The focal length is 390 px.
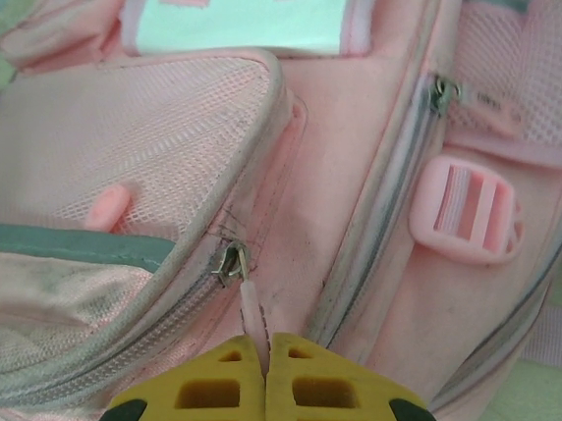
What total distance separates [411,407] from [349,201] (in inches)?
3.03

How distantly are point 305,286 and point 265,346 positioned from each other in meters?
0.042

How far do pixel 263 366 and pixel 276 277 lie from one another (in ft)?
0.167

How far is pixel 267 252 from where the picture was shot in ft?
0.425

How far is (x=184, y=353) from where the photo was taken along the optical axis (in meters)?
0.114

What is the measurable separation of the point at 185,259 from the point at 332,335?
0.184 ft

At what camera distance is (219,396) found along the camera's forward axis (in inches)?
2.86

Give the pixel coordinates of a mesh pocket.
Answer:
(142, 130)

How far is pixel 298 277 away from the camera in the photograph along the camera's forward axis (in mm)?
125

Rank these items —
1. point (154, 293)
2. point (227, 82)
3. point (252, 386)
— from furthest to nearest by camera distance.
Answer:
1. point (227, 82)
2. point (154, 293)
3. point (252, 386)

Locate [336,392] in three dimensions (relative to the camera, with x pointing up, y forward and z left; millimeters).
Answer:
(-35, 73, -11)

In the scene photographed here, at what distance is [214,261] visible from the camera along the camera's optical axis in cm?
11.1

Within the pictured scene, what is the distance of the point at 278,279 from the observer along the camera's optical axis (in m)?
0.126

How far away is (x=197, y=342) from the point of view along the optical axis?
11.5 cm

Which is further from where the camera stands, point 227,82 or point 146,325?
point 227,82

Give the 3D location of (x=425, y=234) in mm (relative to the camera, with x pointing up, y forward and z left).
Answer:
(-9, 142, -53)

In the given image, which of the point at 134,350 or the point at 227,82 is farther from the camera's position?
the point at 227,82

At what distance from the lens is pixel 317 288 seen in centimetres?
12.4
